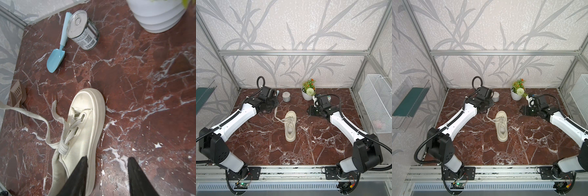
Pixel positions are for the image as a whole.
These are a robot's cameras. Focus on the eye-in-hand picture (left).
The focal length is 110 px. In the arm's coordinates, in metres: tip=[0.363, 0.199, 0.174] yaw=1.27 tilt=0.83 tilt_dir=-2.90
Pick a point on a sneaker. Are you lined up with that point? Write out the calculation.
Sneaker: pixel (87, 119)
Going straight down, the gripper lands at: (143, 139)
Error right in the picture ~ -0.110 m
Error up in the picture ~ 0.041 m
Picture right, in the arm's axes = (cos(yaw), sin(yaw)) = (cos(1.27), sin(1.27)) = (0.296, 0.955)
Picture up, in the arm's axes = (-sin(yaw), cos(yaw)) = (-0.955, 0.296)
Move = error right * picture right + error up * picture up = -0.110 * (0.296, 0.955) + 0.041 * (-0.955, 0.296) = (-0.072, -0.093) m
New position = tip + move = (0.363, 0.199) + (-0.072, -0.093) = (0.291, 0.106) m
Distance to move = sqrt((-0.072)**2 + (-0.093)**2) = 0.118 m
Lined up (within 0.02 m)? 0.118 >= 0.02, so no
